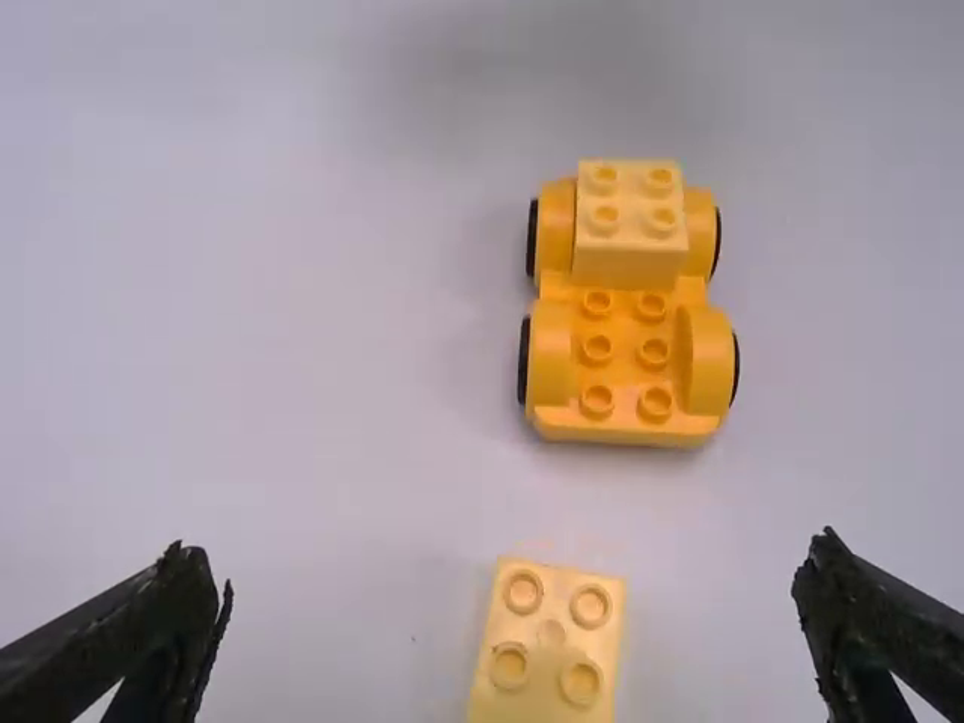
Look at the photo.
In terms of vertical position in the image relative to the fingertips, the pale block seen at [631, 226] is further up.
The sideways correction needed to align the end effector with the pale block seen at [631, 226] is 4 centimeters to the right.
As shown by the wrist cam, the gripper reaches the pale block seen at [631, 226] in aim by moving up.
